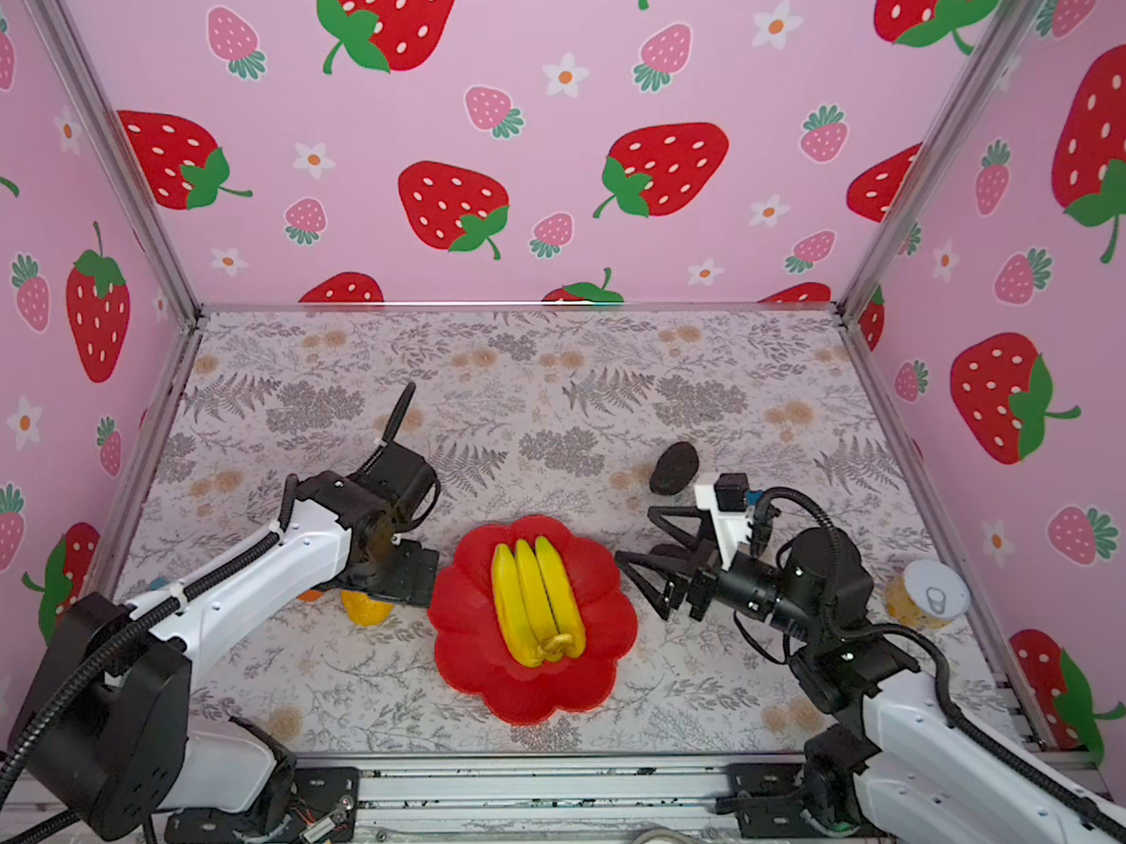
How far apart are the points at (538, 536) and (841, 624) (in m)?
0.381
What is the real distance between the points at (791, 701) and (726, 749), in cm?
10.2
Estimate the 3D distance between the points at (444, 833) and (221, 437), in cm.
62.8
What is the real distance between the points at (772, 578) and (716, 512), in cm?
8.6
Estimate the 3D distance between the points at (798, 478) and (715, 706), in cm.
36.5
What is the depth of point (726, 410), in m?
1.102
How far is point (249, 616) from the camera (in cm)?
51.1
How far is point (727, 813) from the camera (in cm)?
74.1
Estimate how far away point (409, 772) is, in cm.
78.9
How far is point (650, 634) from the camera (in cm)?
87.7
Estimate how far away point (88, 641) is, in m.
0.435
